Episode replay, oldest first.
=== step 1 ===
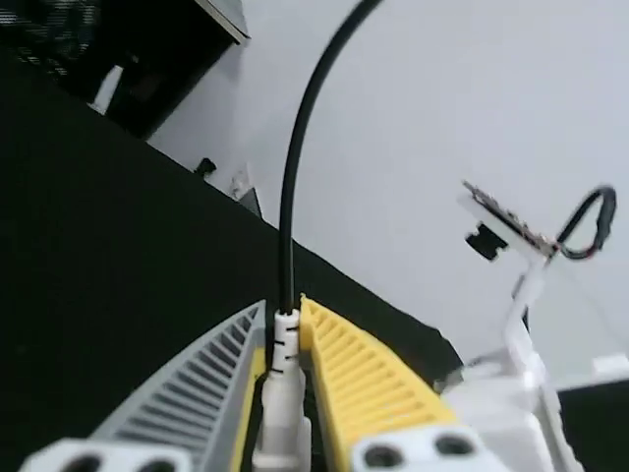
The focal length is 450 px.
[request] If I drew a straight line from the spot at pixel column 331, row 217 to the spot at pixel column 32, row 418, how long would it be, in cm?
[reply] Approx. 84.3 centimeters.
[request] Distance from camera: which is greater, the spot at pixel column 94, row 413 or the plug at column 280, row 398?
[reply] The spot at pixel column 94, row 413.
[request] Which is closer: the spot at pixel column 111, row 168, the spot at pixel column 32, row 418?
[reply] The spot at pixel column 32, row 418.
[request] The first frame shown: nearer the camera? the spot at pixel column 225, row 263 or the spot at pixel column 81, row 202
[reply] The spot at pixel column 81, row 202.
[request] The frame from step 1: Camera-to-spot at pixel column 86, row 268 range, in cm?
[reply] Approx. 29.7 centimeters.
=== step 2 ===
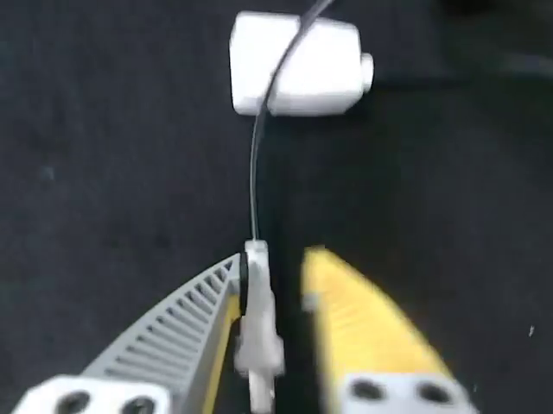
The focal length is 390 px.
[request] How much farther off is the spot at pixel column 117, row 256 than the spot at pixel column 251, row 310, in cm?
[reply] Approx. 2.4 centimeters.
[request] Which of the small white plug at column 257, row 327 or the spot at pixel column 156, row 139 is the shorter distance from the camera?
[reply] The small white plug at column 257, row 327.
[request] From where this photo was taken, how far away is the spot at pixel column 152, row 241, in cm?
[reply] Approx. 14.8 centimeters.
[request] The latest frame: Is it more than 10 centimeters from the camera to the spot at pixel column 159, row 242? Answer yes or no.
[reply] Yes.
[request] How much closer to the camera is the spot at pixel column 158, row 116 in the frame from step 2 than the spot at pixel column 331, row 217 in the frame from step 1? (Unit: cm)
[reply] 86.2 centimeters.
